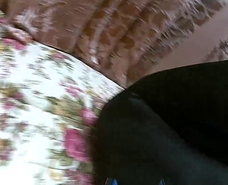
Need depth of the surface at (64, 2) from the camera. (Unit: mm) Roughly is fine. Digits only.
397
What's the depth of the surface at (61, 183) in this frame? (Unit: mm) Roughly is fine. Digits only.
179
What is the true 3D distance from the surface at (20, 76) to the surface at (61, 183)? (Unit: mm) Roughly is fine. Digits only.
201
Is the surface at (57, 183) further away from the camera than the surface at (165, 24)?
No.
